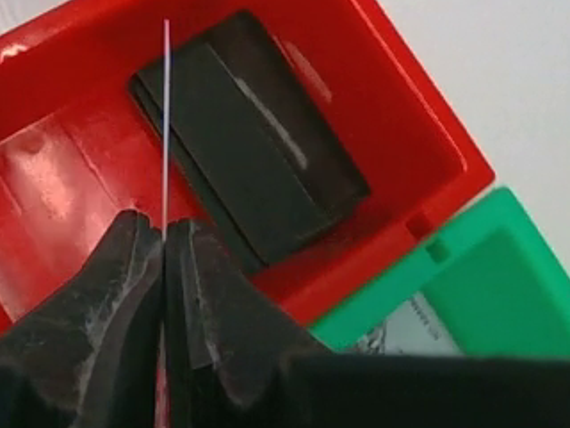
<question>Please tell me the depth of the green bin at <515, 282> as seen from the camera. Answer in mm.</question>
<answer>266 mm</answer>
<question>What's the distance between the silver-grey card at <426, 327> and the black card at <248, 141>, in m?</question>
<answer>0.099 m</answer>
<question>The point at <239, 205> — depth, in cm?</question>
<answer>29.0 cm</answer>
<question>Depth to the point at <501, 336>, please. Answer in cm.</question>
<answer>28.6 cm</answer>
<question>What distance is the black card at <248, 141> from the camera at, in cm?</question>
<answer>29.3 cm</answer>
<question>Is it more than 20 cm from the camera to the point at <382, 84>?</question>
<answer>yes</answer>
